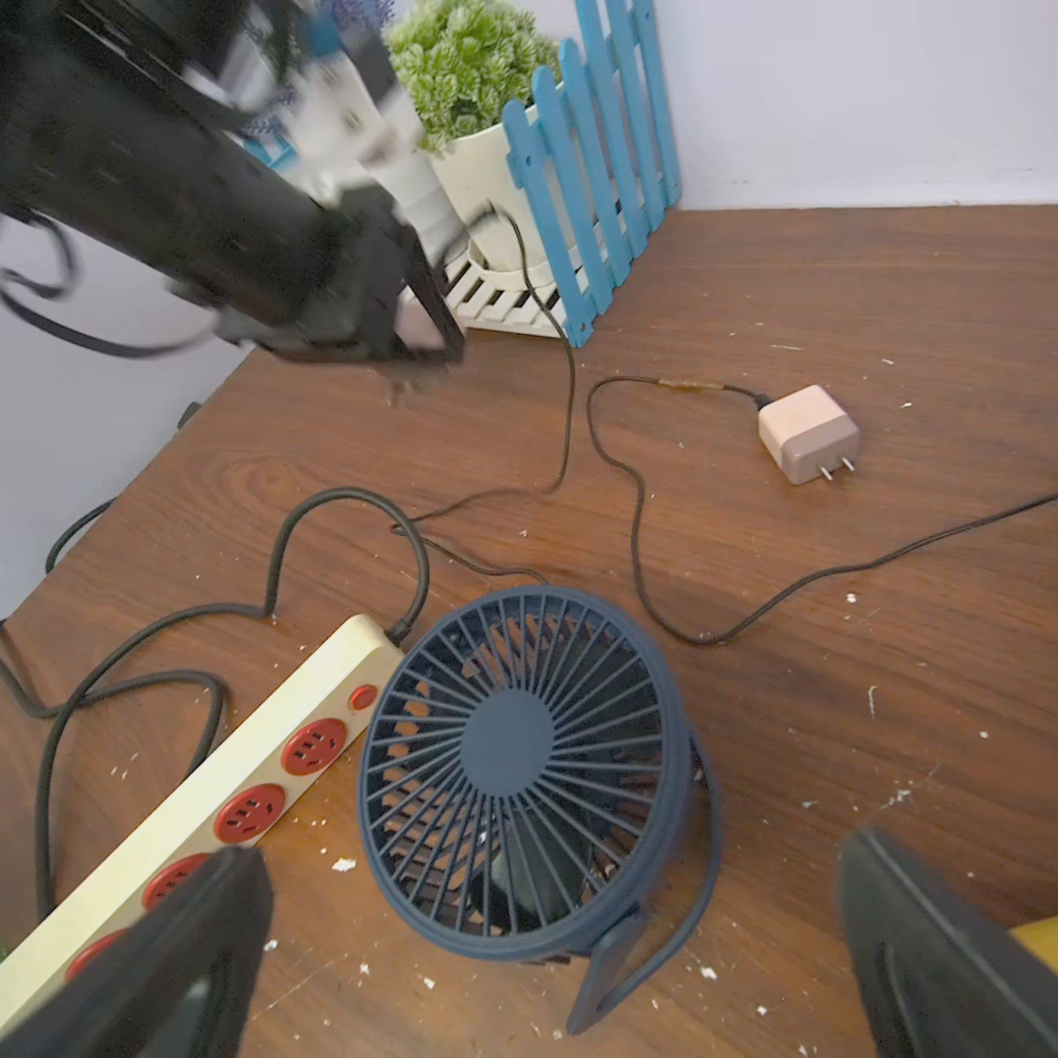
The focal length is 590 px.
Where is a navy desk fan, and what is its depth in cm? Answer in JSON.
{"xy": [521, 741], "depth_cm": 21.6}
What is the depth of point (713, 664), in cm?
31.1
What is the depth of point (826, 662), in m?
0.29
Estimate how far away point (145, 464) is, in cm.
62.9
